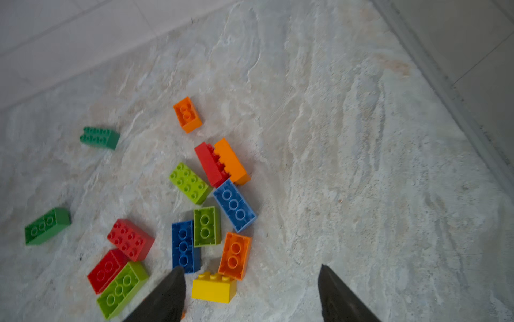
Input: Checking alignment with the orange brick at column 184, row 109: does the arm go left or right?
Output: Relative to my fingers, the orange brick at column 184, row 109 is on my left.
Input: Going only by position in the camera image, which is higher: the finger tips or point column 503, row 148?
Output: In the camera image, point column 503, row 148 appears higher than the finger tips.
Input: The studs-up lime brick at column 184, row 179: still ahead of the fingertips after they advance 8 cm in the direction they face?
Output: yes
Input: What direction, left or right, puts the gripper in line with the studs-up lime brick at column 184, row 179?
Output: With the gripper as reference, the studs-up lime brick at column 184, row 179 sits to the left.
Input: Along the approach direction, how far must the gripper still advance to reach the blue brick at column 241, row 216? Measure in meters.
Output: Along the gripper's pointing direction, the blue brick at column 241, row 216 lies ahead of the fingertips by 0.133 m.
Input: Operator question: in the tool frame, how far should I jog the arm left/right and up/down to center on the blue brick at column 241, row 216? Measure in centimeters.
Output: In the tool frame, pointing the fingers straight at the blue brick at column 241, row 216 calls for a shift of 1.2 cm left and 7.6 cm down.
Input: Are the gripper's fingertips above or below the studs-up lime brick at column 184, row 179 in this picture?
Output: The gripper's fingertips appear below the studs-up lime brick at column 184, row 179 in the picture.
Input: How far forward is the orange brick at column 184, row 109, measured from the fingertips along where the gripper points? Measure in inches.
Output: Moving straight along its axis, the tool tip reaches the level of the orange brick at column 184, row 109 after 10.5 in.
